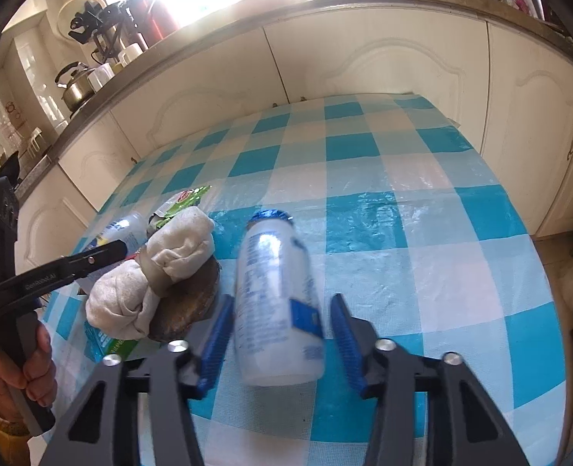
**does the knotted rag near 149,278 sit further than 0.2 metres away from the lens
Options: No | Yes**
No

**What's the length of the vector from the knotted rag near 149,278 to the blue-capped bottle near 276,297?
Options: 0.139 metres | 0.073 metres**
0.073 metres

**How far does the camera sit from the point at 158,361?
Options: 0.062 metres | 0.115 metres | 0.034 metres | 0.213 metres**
0.062 metres

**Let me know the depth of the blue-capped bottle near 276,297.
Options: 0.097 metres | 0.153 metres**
0.097 metres

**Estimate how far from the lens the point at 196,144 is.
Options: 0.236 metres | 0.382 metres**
0.382 metres

